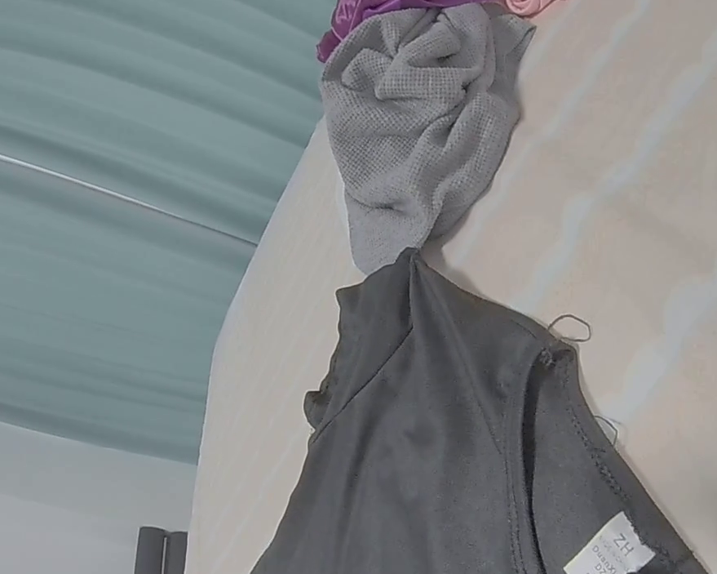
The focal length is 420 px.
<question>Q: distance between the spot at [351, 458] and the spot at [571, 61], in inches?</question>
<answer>12.0</answer>
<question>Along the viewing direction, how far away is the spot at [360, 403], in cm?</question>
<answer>28.6</answer>
